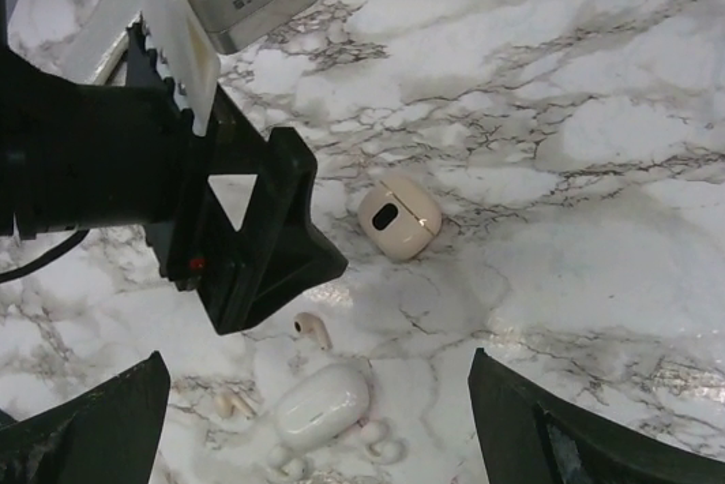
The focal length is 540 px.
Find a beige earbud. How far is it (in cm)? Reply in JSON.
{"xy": [310, 325], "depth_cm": 36.4}
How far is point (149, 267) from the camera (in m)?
0.46
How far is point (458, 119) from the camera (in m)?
0.36
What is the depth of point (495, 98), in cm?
34.9
